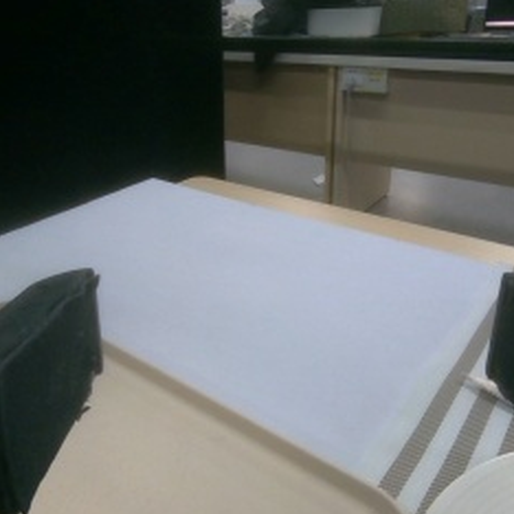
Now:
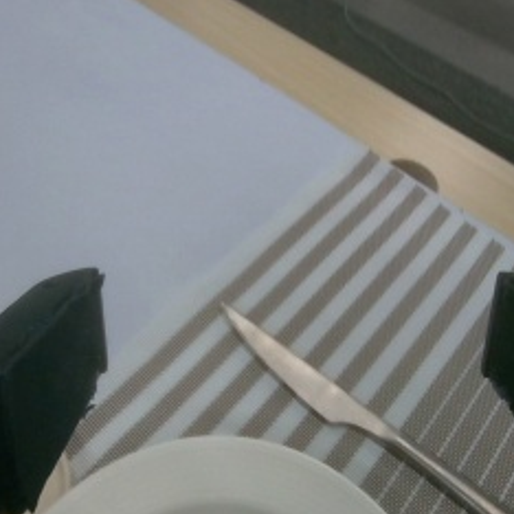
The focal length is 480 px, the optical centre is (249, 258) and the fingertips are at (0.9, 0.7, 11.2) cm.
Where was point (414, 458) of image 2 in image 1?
out of view
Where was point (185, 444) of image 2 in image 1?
[513, 458]
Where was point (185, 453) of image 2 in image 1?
out of view
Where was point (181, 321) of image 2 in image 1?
[431, 389]
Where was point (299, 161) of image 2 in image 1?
[459, 281]
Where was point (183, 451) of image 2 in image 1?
out of view
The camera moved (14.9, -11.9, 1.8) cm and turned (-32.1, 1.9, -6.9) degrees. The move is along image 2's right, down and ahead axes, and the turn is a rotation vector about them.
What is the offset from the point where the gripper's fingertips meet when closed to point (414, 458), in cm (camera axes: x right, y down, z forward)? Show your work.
Match in image 1: out of view, so can't triangulate
Depth ≈ 26.4 cm
Right of the camera = (x - centre x) · depth / focal length = (414 - 249) · 26.4 / 480 = 9.1 cm
Down from the camera = (y - centre y) · depth / focal length = (458 - 258) · 26.4 / 480 = 11.0 cm
Offset = (right, down, depth) - fingertips = (9.1, 11.0, 26.4) - (0.9, 0.7, 11.2) = (8.2, 10.3, 15.2) cm
Would the fingertips close on that exact spot? no
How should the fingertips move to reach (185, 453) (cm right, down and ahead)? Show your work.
Match in image 1: out of view, so can't triangulate
Depth ≈ 22.5 cm
Right of the camera = (x - centre x) · depth / focal length = (185 - 249) · 22.5 / 480 = -3.0 cm
Down from the camera = (y - centre y) · depth / focal length = (453 - 258) · 22.5 / 480 = 9.1 cm
Offset = (right, down, depth) - fingertips = (-3.0, 9.1, 22.5) - (0.9, 0.7, 11.2) = (-3.9, 8.4, 11.3) cm
Would the fingertips close on that exact spot? no
